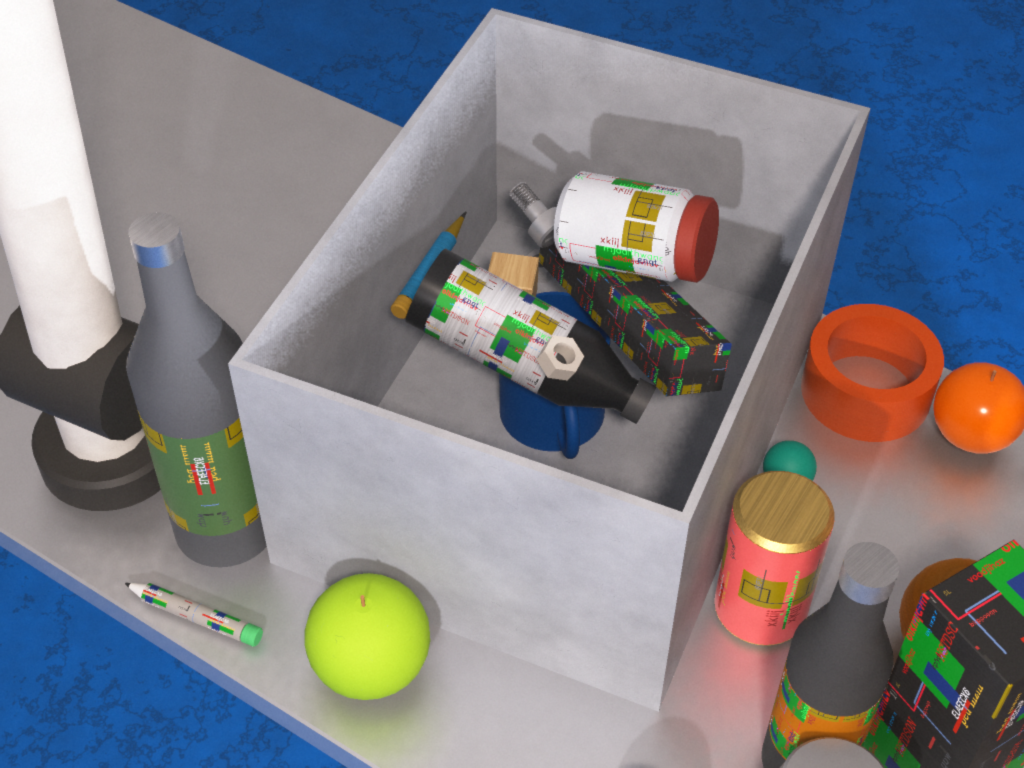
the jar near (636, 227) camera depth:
1.048 m
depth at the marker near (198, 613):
1.054 m
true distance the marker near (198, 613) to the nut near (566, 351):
0.316 m
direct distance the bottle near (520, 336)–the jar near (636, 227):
0.112 m
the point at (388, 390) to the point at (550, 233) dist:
0.190 m
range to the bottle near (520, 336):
1.035 m
